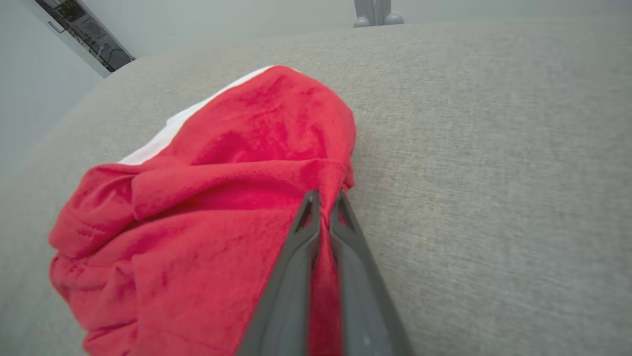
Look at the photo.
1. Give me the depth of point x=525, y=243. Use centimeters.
10.6 cm or so.
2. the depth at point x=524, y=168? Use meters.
I'd estimate 0.123 m.
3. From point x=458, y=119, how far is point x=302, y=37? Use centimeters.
Somewhere around 21.8 cm.
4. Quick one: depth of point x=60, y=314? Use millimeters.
The depth is 167 mm.
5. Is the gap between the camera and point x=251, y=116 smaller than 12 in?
yes
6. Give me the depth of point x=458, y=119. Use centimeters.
It's 15.1 cm away.
